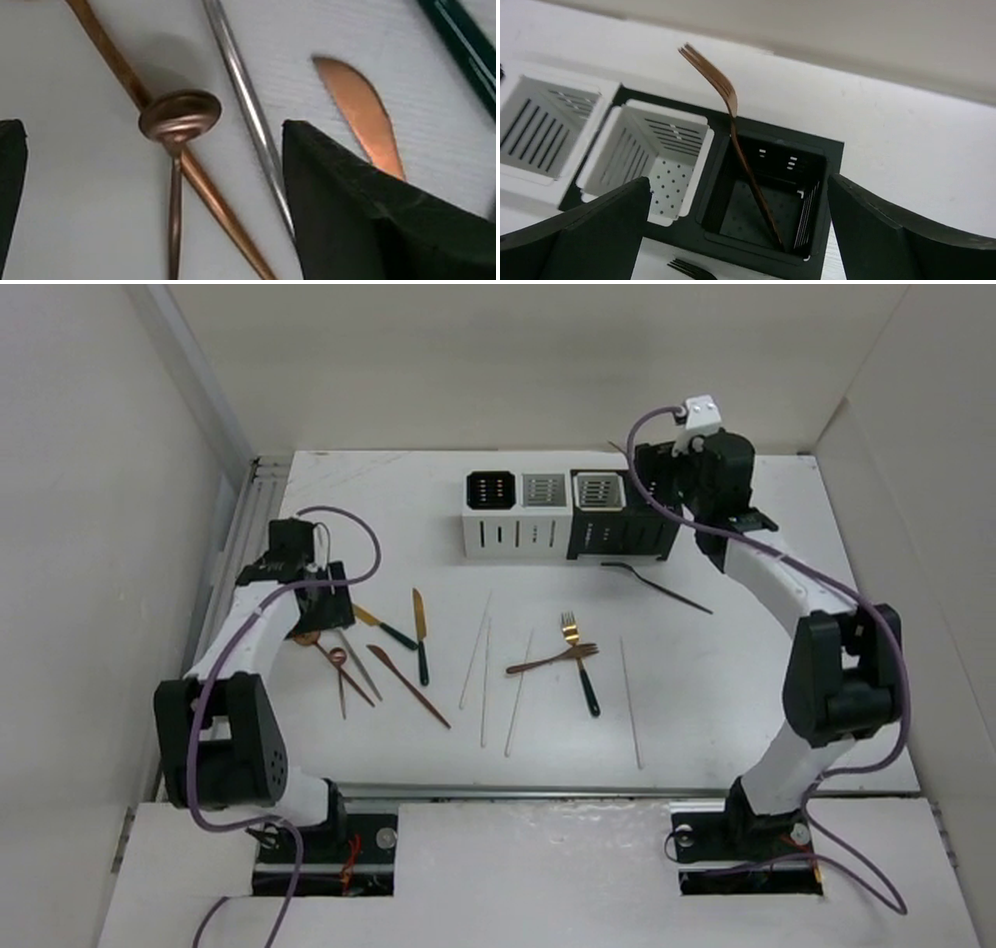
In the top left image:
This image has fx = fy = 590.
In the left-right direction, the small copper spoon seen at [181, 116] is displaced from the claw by one centimetre right.
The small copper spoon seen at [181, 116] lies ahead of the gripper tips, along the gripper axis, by three centimetres.
